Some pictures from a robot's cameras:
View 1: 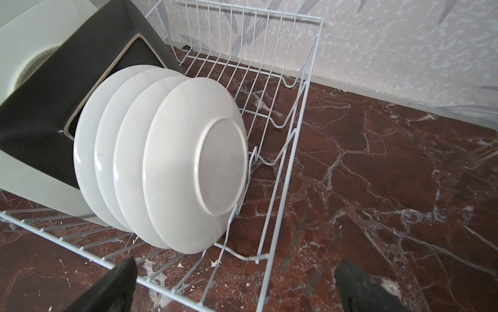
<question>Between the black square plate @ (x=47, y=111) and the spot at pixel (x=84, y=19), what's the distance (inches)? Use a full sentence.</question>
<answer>The Euclidean distance from the black square plate @ (x=47, y=111) to the spot at pixel (x=84, y=19) measures 5.4 inches.</answer>
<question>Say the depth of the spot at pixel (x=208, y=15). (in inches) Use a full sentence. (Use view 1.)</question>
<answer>Along the camera's viewing axis, the spot at pixel (x=208, y=15) is 18.3 inches out.</answer>
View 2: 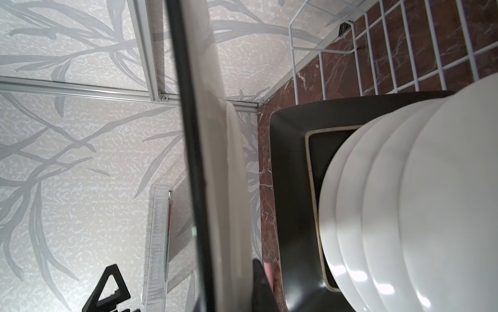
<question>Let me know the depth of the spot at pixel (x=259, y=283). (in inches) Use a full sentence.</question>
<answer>The scene depth at the spot at pixel (x=259, y=283) is 3.0 inches.</answer>
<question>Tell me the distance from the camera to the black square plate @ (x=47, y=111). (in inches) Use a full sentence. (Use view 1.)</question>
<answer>The camera sees the black square plate @ (x=47, y=111) at a depth of 6.4 inches.</answer>
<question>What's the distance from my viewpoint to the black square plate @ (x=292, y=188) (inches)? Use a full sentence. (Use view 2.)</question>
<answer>The picture puts the black square plate @ (x=292, y=188) at a depth of 8.2 inches.</answer>
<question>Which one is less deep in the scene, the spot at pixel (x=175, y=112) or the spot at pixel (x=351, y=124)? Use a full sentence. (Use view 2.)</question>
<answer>Depth-wise, of the spot at pixel (x=175, y=112) and the spot at pixel (x=351, y=124), the nearer is the spot at pixel (x=351, y=124).</answer>
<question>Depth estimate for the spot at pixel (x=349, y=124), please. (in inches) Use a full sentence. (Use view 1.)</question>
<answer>Measured from the camera, the spot at pixel (x=349, y=124) is 16.4 inches away.</answer>
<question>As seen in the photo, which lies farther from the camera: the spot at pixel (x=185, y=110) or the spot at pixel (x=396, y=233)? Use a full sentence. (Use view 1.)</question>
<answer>Of the spot at pixel (x=185, y=110) and the spot at pixel (x=396, y=233), the more remote from the camera is the spot at pixel (x=396, y=233).</answer>
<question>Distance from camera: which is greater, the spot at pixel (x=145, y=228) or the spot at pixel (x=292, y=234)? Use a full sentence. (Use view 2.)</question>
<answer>Of the spot at pixel (x=145, y=228) and the spot at pixel (x=292, y=234), the more remote from the camera is the spot at pixel (x=145, y=228).</answer>
